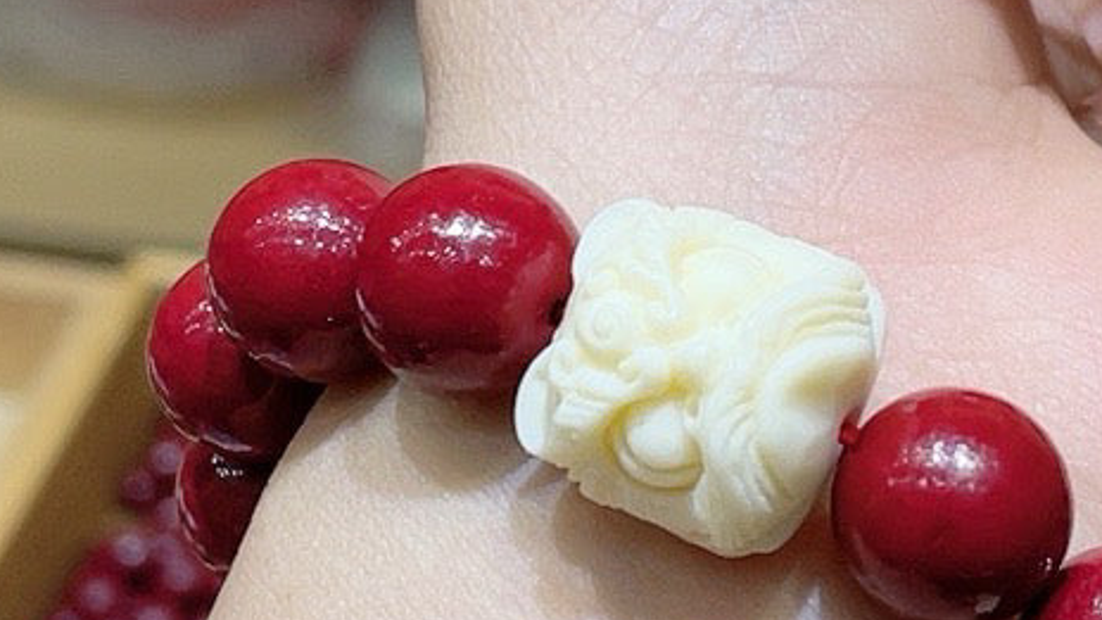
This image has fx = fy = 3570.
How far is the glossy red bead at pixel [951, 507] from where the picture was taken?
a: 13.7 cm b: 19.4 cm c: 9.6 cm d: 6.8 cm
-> b
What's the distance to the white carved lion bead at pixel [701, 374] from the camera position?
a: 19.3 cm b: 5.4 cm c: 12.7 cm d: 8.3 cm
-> a
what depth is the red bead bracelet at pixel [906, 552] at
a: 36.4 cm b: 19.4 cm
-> b
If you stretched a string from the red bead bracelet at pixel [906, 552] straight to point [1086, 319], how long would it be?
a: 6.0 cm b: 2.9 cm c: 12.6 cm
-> b
